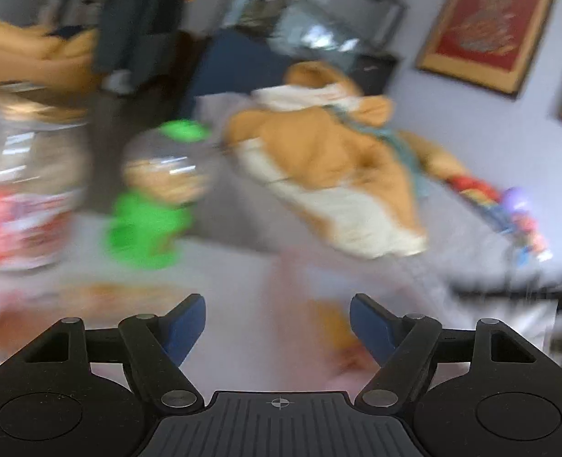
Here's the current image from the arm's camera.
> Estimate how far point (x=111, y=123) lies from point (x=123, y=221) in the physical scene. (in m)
2.436 metres
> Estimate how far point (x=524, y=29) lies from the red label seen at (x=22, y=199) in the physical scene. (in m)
1.802 metres
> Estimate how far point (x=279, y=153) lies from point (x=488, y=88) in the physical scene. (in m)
1.045 metres
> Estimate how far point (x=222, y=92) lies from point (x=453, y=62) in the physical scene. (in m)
1.164 metres
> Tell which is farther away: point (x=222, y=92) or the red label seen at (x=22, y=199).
Point (x=222, y=92)
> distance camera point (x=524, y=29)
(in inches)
41.7 inches
